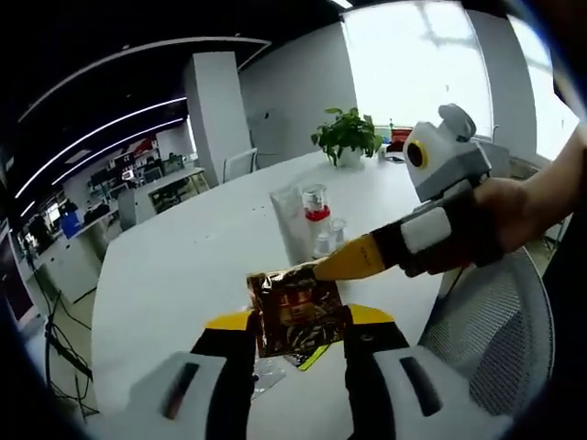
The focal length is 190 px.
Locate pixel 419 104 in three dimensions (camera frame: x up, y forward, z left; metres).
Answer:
(1.344, 1.650, -1.427)

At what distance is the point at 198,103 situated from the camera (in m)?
2.187

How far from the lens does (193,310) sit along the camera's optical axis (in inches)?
12.36

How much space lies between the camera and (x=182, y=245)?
0.547 metres

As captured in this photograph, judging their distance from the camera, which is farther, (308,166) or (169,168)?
(169,168)

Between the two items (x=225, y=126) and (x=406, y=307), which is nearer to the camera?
(x=406, y=307)

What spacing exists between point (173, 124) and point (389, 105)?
567.7cm

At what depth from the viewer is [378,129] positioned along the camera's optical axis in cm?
212.1

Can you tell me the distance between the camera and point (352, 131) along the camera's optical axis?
2.954 ft

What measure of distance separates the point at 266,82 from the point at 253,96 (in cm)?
43.8

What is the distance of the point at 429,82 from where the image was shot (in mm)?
1403

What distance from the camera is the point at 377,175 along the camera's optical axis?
2.782 ft

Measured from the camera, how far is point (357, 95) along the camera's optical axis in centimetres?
210.2

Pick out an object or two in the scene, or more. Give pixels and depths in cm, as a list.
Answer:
- worktop (174, 275): 41.6 cm
- brown foil sachet (295, 313): 11.5 cm

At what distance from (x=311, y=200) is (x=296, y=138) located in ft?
9.923

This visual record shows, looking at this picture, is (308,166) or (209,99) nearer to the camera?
(308,166)

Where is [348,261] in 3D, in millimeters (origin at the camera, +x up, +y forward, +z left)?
(-28, 121, -32)

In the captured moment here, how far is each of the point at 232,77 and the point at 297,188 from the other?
3.192 meters
